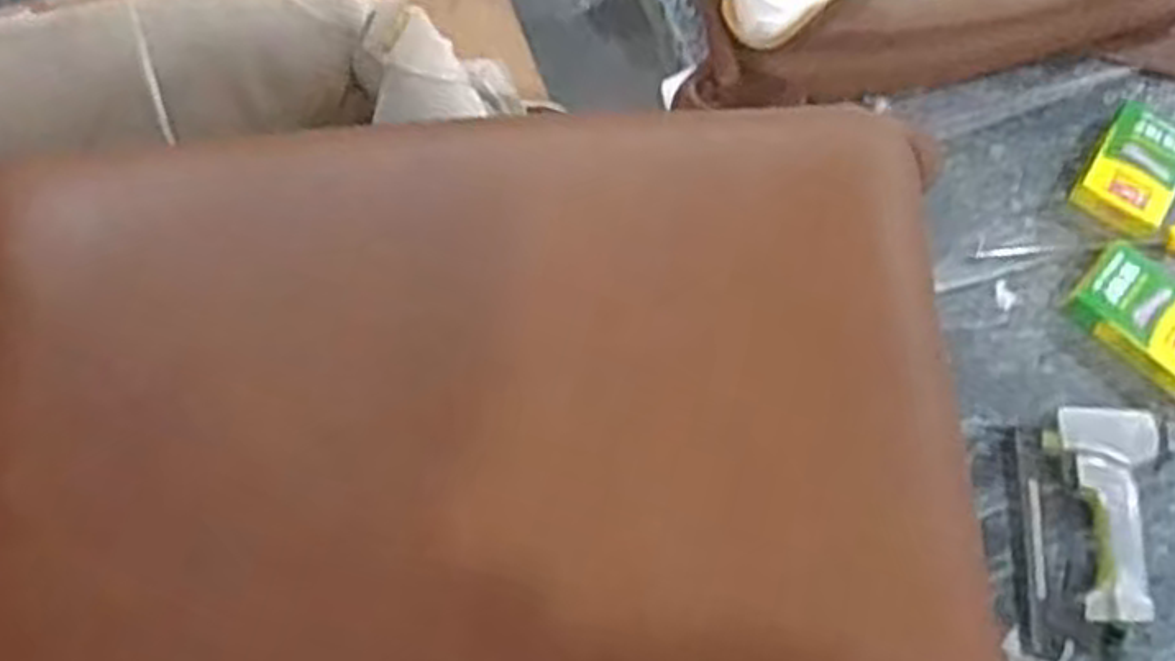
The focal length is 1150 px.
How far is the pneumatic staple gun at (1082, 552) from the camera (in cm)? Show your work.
Edges: (1063, 408), (1063, 660)
Actual size: about 20.8 cm
Size in pixels = 660 - 408 = 252 px
Distance from the camera = focal length * actual size / size in pixels = 1150 * 20.8 / 252 = 94.9 cm
